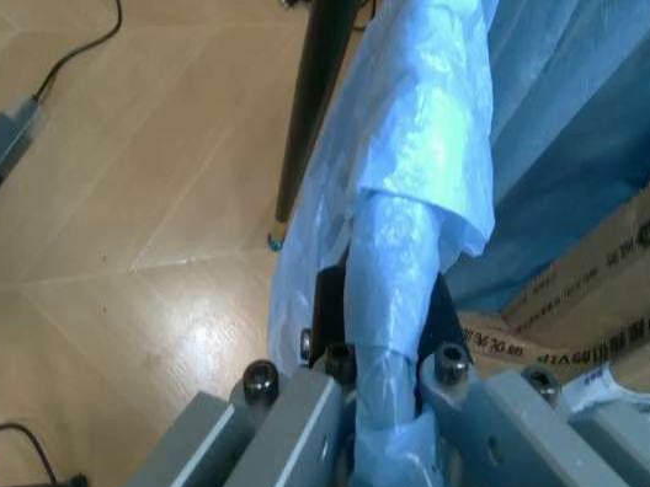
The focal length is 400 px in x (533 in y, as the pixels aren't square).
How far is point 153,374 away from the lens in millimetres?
751

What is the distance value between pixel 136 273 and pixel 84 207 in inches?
5.54

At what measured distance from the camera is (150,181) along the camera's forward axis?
0.819 m

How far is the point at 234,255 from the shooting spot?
32.12 inches

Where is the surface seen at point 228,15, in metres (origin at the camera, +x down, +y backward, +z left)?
(-0.386, -0.915, 0.216)

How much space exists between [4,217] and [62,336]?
204 millimetres

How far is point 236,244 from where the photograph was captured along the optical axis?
2.694ft

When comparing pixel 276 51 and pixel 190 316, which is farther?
pixel 276 51

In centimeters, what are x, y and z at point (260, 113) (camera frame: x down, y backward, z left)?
(-21.2, -88.2, 13.9)

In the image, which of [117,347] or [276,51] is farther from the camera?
[276,51]

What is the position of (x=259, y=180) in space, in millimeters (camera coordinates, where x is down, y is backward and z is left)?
(-100, -853, 137)

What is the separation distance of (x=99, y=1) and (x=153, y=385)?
62.0 cm

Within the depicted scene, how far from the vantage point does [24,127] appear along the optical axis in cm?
78.0

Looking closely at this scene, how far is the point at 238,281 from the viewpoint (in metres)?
0.807

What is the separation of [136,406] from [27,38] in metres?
0.602

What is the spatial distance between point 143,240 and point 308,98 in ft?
1.568

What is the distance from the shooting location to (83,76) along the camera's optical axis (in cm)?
83.8

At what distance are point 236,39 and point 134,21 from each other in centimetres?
21.5

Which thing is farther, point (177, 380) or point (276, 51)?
point (276, 51)

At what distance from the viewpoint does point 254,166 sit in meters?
0.858

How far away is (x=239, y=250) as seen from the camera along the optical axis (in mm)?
819
